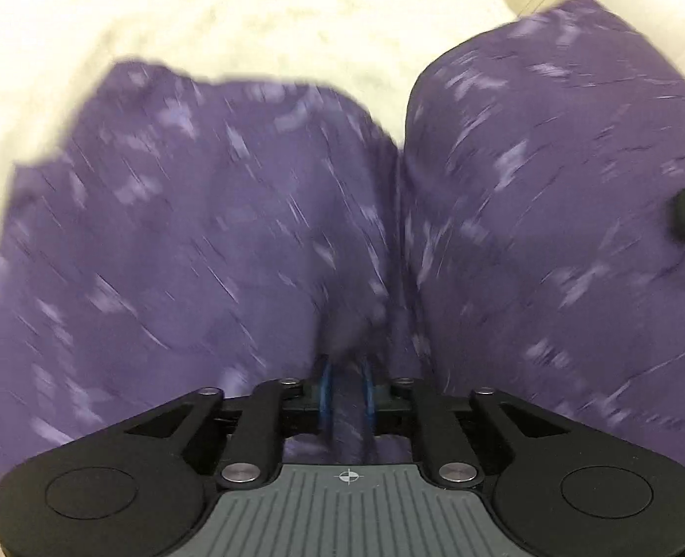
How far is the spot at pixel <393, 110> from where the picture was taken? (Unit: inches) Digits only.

12.9

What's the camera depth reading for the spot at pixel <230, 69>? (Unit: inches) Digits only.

10.1

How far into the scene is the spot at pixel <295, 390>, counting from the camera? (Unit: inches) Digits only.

3.8

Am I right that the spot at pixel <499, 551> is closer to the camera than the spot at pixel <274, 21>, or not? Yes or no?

Yes

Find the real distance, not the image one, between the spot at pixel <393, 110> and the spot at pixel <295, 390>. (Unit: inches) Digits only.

12.1

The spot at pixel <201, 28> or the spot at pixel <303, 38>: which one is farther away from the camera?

spot at pixel <303, 38>

